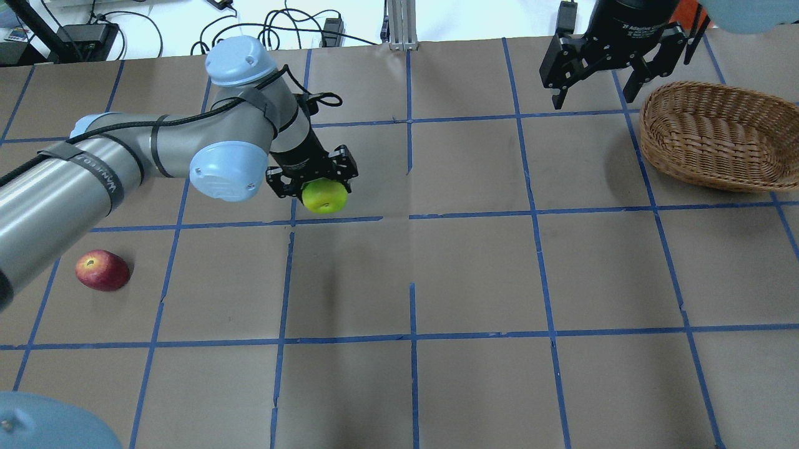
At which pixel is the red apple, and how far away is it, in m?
(98, 269), 0.805 m
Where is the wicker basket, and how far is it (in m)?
(726, 138), 0.899 m
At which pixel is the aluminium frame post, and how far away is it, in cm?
(402, 13), 96.7 cm
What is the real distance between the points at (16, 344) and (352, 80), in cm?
86.1
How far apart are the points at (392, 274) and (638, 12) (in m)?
0.571
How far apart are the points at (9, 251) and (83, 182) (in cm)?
9.8
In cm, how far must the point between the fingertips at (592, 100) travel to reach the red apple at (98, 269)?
87.6
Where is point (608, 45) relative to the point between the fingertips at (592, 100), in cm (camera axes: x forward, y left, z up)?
-11.6, 3.3, 2.4
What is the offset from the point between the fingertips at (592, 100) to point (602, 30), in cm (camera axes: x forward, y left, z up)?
-12.3, 4.3, 3.6
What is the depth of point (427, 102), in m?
0.998
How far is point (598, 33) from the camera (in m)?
0.451
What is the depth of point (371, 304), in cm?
81.5
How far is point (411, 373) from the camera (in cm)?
76.3
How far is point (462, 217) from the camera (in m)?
0.875
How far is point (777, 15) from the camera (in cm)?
27.6
